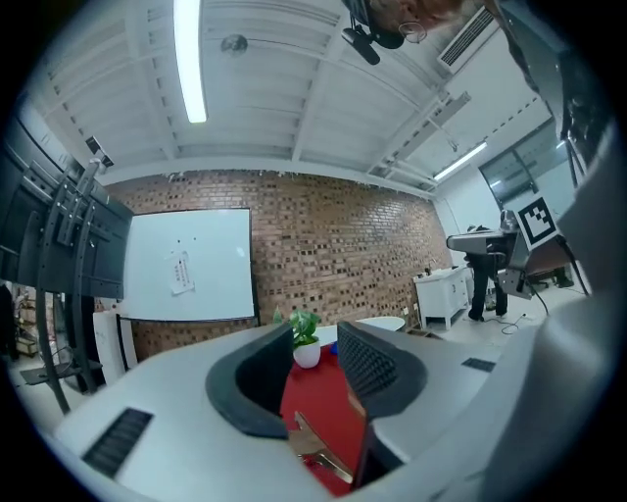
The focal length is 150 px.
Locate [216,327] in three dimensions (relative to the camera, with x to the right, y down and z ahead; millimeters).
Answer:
(-965, 801, 1233)

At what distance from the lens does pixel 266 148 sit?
208.1 cm

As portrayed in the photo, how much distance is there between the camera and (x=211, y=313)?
3.243 feet

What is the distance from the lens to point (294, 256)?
5.582ft

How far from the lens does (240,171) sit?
71.17 inches

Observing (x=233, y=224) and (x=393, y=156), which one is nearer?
(x=233, y=224)

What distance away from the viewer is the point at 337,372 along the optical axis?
1.255 feet

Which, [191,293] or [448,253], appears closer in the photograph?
[191,293]

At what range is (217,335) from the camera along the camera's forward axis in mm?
1215

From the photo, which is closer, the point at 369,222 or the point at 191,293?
the point at 191,293

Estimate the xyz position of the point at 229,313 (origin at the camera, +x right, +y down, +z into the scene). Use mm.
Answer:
(-656, 518, 1039)

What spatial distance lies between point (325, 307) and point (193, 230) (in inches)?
61.88

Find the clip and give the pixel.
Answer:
(318, 448)

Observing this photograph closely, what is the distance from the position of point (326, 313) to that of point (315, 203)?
1446 millimetres

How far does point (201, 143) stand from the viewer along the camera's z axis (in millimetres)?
1650

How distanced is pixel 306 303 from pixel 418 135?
11.108 ft

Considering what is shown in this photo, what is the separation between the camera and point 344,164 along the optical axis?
105.48 inches

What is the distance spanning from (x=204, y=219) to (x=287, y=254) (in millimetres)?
932
